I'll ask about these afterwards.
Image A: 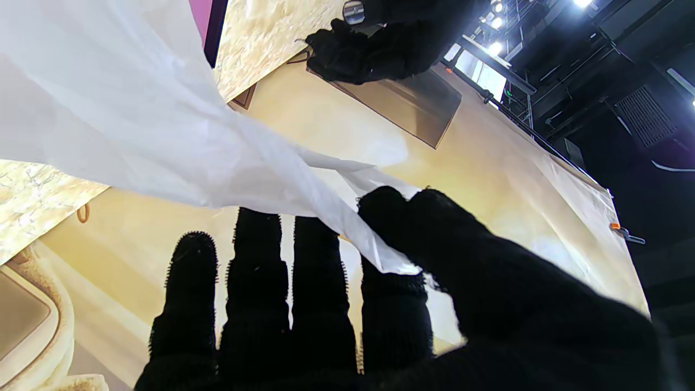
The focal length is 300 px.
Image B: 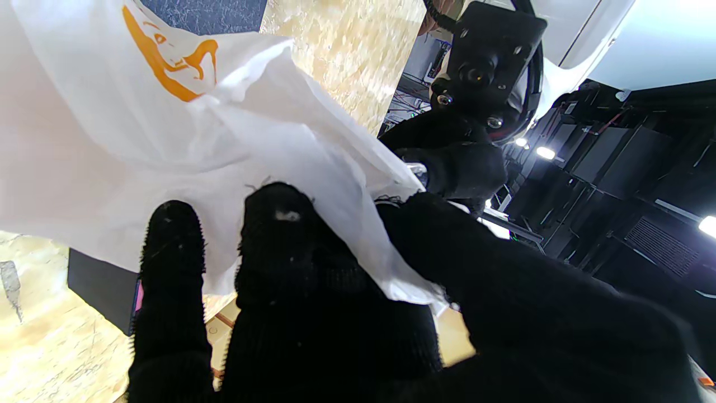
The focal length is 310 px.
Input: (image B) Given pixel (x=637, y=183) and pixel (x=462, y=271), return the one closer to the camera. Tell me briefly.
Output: Pixel (x=462, y=271) is nearer the lens.
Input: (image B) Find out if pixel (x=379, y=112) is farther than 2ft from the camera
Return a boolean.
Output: True
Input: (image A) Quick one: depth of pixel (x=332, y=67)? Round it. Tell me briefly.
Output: I'd estimate 1ft.
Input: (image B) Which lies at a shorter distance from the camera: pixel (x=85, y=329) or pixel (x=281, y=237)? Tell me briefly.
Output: That would be pixel (x=281, y=237).
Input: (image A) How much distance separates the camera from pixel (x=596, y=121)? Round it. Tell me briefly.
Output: 7ft.
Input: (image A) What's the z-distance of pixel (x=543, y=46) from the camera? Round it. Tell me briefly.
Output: 10ft from the camera.
